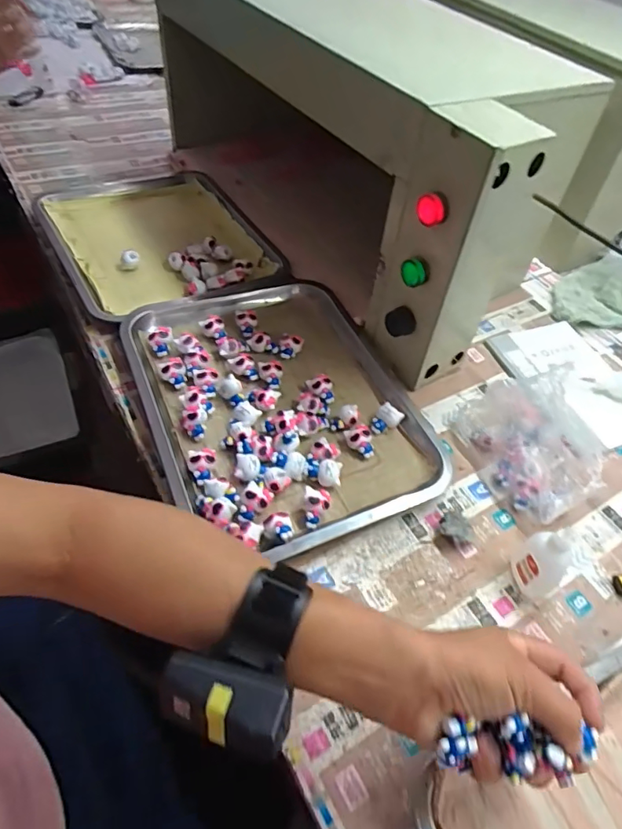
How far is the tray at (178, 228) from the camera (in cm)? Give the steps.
Endpoints: (36, 204), (289, 277)
Actual size ~ 38.9 cm
Size in the image = sqrt((289 - 36)**2 + (277 - 204)**2) = 263 px
Focal length ~ 520 px
Distance from the camera = focal length * actual size / size in the image = 520 * 38.9 / 263 = 76.9 cm
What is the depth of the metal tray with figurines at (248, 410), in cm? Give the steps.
Endpoints: (185, 299), (292, 559)
Actual size ~ 31.0 cm
Size in the image = sqrt((292 - 185)**2 + (559 - 299)**2) = 281 px
Distance from the camera = focal length * actual size / size in the image = 520 * 31.0 / 281 = 57.4 cm
